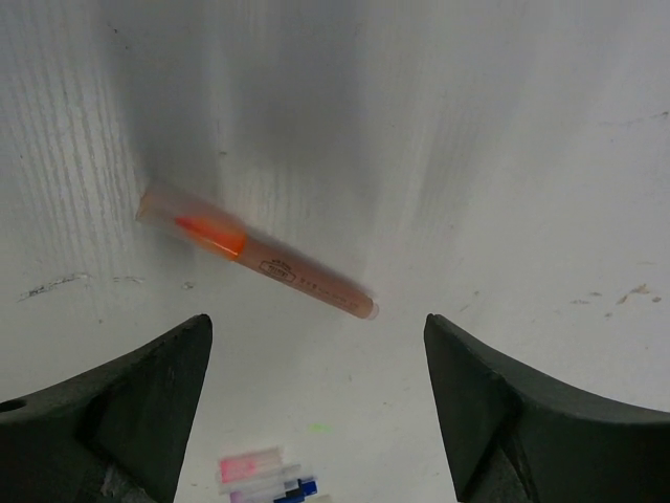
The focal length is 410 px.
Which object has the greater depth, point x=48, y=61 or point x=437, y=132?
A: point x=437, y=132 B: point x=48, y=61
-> A
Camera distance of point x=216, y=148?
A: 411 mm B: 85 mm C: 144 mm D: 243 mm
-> C
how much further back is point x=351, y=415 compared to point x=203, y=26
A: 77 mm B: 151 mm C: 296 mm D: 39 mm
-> B
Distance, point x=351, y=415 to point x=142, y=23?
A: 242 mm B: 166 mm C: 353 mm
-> A
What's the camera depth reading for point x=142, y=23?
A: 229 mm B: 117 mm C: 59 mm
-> B
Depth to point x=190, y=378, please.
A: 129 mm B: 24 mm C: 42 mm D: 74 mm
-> A
